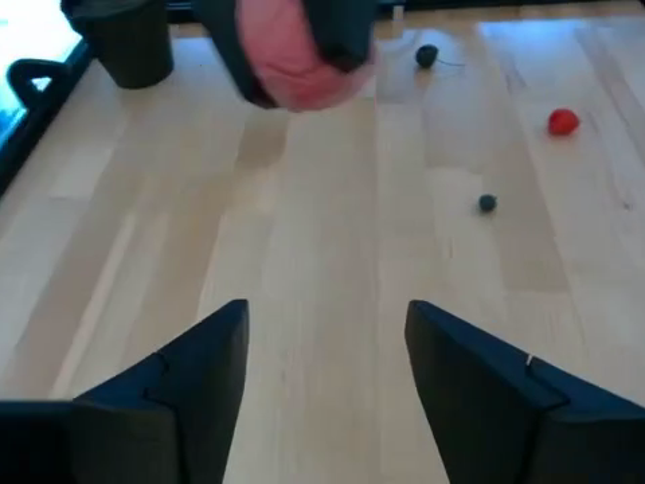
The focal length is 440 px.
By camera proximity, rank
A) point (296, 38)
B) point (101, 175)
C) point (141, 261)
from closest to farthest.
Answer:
1. point (296, 38)
2. point (141, 261)
3. point (101, 175)

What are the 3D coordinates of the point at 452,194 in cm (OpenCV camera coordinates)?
(11.6, -4.3, 40.1)

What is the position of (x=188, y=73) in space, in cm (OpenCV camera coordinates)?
(-17.3, -21.8, 55.1)

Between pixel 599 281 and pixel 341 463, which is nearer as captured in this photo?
pixel 341 463

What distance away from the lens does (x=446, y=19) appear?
0.59 meters

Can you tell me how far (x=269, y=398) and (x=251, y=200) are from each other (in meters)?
0.19

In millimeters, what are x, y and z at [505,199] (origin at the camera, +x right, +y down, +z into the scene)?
(160, -37, 394)

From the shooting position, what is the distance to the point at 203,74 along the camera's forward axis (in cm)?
54.6

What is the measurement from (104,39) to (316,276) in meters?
0.37

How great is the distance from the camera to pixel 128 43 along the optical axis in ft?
1.58

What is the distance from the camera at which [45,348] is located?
0.32 metres

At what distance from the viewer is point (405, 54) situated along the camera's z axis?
1.788 feet

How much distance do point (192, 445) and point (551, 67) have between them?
1.876ft

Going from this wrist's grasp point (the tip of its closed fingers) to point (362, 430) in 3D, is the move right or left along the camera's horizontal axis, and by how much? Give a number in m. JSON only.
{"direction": "right", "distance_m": 0.023}

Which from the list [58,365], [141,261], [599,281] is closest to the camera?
[58,365]

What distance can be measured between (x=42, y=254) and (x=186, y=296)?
15.3 cm

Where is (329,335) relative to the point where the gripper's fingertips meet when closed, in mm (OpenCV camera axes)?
(3, 49, 212)

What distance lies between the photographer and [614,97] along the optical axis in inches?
18.54

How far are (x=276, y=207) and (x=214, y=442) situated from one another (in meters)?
0.34

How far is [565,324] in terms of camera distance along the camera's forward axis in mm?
320

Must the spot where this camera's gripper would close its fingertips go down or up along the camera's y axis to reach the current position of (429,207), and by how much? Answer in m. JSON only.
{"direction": "up", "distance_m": 0.050}

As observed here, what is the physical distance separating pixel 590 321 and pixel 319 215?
0.22m

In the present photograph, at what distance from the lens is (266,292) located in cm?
34.6

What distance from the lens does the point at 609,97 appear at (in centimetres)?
47.1

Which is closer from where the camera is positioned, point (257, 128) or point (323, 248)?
point (323, 248)

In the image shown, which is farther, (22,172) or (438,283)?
(22,172)

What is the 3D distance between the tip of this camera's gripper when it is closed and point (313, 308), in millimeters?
229
